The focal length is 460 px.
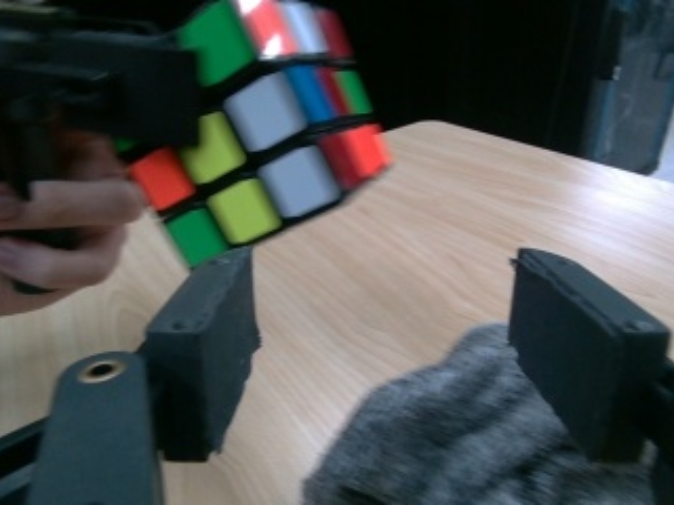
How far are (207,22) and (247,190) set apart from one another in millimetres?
40

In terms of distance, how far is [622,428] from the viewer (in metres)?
0.07

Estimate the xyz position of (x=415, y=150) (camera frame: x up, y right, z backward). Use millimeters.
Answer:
(126, 98, -564)

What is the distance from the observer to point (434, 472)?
160 mm

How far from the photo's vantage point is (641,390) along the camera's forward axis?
2.68 inches

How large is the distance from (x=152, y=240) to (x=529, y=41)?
121.7 cm

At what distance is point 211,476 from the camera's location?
0.715 feet

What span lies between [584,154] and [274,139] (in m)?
1.50

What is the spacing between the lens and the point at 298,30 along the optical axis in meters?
0.11

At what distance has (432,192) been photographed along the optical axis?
0.46 metres

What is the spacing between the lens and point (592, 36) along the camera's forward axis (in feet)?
3.82

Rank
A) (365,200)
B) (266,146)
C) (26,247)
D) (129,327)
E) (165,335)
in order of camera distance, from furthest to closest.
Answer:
(365,200), (129,327), (26,247), (266,146), (165,335)

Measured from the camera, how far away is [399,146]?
58.4 centimetres

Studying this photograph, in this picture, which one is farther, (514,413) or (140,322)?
(140,322)

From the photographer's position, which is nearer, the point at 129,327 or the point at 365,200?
the point at 129,327

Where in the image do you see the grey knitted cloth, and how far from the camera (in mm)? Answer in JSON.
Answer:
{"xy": [474, 442], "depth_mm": 159}

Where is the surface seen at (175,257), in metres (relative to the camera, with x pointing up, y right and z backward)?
(-0.004, -0.139, -0.399)

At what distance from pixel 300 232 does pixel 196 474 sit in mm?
235
